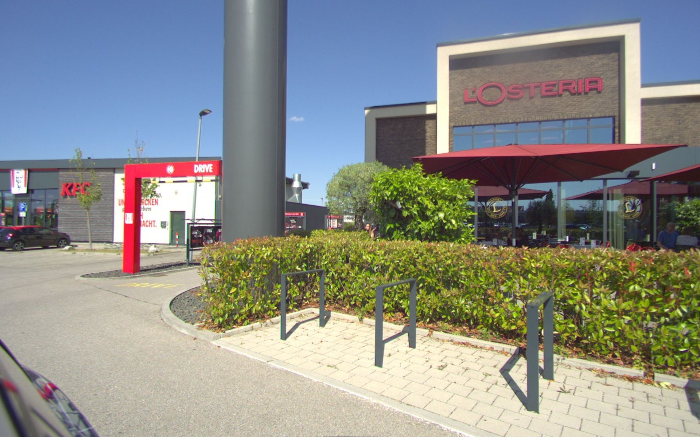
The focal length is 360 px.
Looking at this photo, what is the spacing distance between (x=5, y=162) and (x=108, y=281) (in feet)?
96.5

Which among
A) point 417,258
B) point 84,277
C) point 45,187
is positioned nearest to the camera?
point 417,258

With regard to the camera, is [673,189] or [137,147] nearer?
[673,189]

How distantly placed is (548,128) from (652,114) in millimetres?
3732

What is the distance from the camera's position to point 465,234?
622cm

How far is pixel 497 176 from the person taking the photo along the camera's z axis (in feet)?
34.0

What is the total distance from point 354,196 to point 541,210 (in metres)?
14.9

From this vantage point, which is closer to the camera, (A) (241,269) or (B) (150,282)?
(B) (150,282)

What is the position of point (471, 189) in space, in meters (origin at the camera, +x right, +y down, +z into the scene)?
(2.20, -0.47, 6.30)

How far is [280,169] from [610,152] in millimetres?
6690

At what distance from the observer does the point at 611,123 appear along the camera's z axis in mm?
15400

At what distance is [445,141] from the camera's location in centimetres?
1663

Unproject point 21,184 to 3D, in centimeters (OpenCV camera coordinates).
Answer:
(-2588, -255, 2915)

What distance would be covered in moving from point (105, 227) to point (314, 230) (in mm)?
23736

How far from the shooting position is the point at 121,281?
992 cm

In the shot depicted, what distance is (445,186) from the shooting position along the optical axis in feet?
20.7

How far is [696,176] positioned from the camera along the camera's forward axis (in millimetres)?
9286

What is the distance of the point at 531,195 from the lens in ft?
51.7

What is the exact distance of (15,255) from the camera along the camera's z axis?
20.3 metres

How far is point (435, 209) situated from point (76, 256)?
67.5 feet

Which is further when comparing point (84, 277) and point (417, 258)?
point (84, 277)

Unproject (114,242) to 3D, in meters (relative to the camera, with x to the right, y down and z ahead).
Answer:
(-16.76, 1.82, 26.51)

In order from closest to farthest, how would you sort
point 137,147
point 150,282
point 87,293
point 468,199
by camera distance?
1. point 468,199
2. point 87,293
3. point 150,282
4. point 137,147
